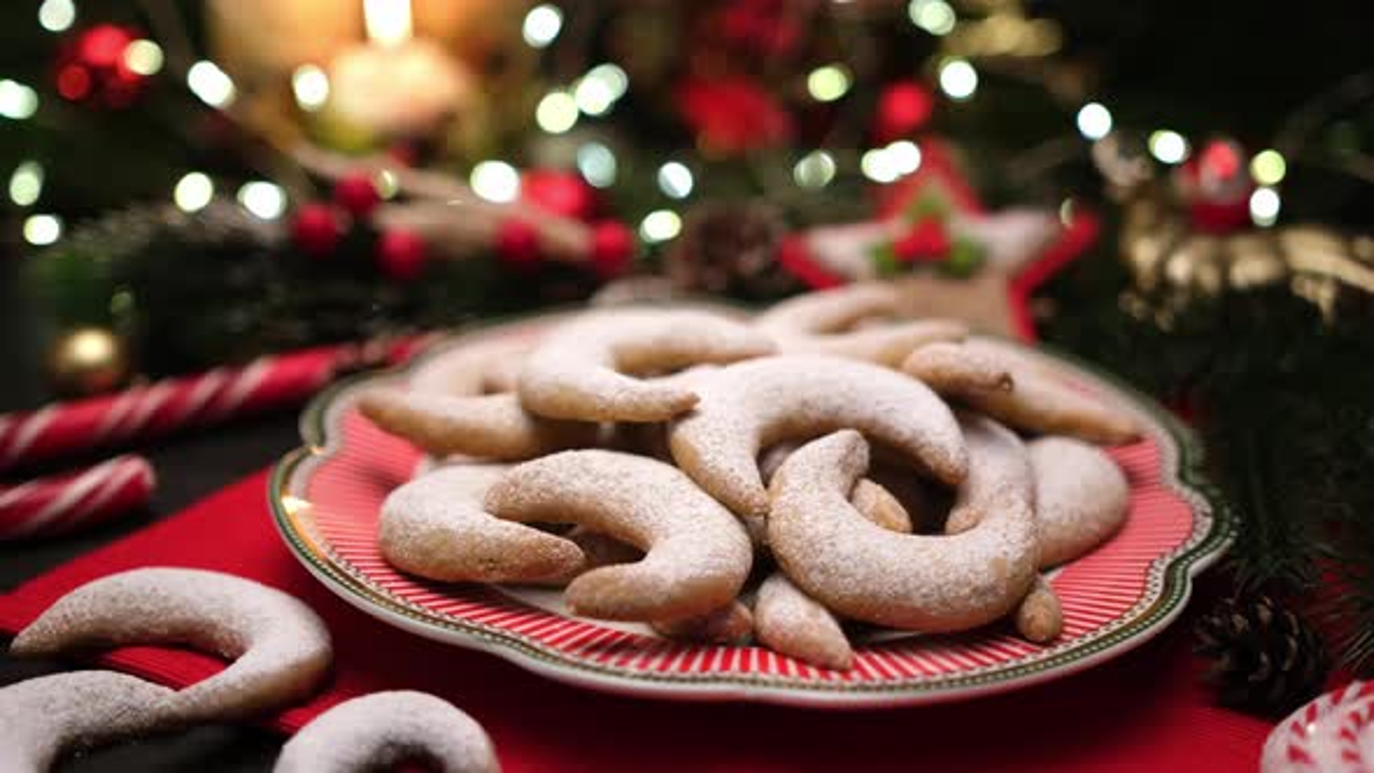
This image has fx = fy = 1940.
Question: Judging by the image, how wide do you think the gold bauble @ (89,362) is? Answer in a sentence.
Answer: From the image, the width of the gold bauble @ (89,362) is estimated at 2.4cm.

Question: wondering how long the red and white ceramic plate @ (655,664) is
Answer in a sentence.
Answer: Judging from the image, the red and white ceramic plate @ (655,664) is about 18.5cm long.

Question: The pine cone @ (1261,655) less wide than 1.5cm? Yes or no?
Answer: no

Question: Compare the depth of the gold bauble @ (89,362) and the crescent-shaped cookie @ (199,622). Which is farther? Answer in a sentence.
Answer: Of the two, the gold bauble @ (89,362) and the crescent-shaped cookie @ (199,622), the farther is the gold bauble.

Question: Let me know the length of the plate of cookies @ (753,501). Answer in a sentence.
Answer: The estimate for the length of the plate of cookies @ (753,501) is 20.3cm.

